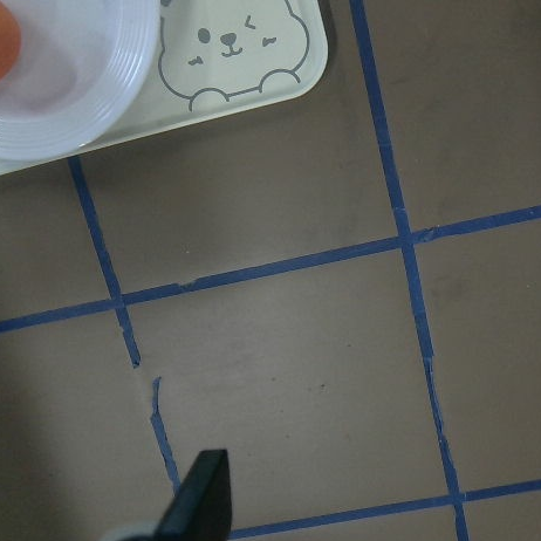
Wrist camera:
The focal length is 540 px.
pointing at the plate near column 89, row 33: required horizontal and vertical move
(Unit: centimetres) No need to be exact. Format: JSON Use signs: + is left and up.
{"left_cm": 21, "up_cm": 20}
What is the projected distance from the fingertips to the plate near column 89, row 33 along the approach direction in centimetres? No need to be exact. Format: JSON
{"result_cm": 27}
